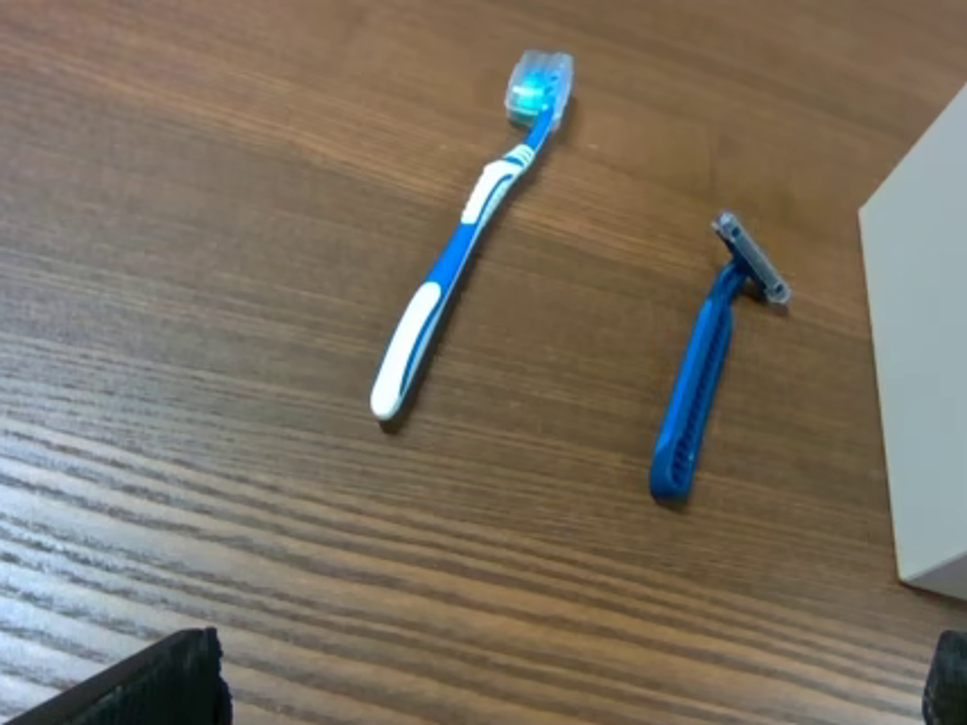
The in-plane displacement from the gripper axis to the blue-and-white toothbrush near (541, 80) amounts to 1.6 cm left and 6.1 cm up.
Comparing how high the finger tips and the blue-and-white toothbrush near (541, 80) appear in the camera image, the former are lower.
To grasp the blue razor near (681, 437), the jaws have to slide right.
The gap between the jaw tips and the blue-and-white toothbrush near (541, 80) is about 26.7 cm.
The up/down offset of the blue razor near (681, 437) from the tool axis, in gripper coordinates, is 3.8 cm down.
